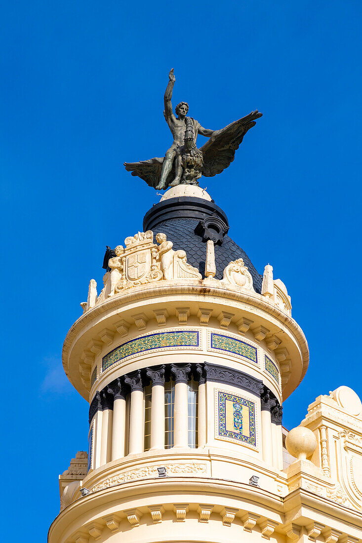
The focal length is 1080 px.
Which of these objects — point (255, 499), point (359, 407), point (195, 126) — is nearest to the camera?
point (255, 499)

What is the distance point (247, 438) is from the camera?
28.5 meters

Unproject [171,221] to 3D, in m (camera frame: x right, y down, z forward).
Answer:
(-0.32, -1.61, 34.56)

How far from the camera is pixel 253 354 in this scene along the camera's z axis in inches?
1188

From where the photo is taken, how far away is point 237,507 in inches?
1040

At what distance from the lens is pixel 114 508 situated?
87.7 feet

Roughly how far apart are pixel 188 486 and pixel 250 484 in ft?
5.43

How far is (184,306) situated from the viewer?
2970cm

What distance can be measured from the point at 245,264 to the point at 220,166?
703cm

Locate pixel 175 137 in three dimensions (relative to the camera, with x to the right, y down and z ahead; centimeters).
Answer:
(-19, -472, 3794)

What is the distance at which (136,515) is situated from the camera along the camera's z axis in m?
26.5

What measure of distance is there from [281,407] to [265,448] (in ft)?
6.84

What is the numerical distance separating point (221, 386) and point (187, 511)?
3903 millimetres

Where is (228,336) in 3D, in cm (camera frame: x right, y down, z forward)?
(133, 182, 2991)

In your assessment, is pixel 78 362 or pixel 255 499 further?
pixel 78 362

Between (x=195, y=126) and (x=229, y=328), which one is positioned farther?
(x=195, y=126)

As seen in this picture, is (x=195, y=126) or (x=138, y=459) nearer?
(x=138, y=459)

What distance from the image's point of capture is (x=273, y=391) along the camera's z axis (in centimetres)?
3045

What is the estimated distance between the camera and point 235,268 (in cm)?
3088

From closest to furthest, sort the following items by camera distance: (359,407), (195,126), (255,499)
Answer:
(255,499)
(359,407)
(195,126)

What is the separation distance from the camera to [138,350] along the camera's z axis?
97.6 feet

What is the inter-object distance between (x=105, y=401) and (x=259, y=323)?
481cm

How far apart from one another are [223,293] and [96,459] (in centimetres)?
571
